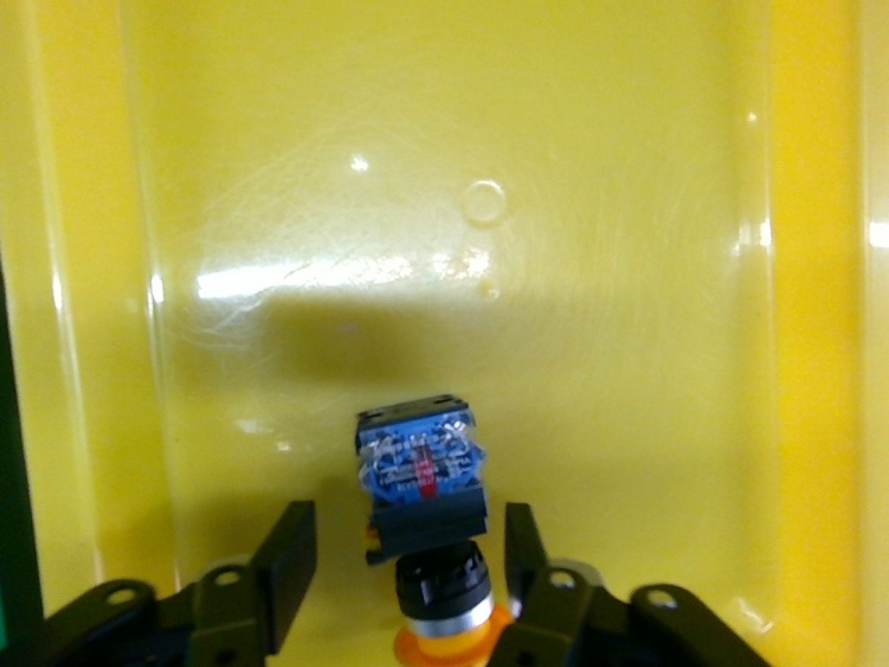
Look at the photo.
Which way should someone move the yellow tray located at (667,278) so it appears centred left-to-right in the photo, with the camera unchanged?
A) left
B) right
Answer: A) left
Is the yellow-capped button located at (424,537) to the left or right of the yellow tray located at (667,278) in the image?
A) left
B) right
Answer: A) left
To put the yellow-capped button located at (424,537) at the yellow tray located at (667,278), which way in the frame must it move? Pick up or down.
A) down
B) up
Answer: B) up
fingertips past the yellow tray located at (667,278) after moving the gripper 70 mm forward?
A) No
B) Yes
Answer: B) Yes
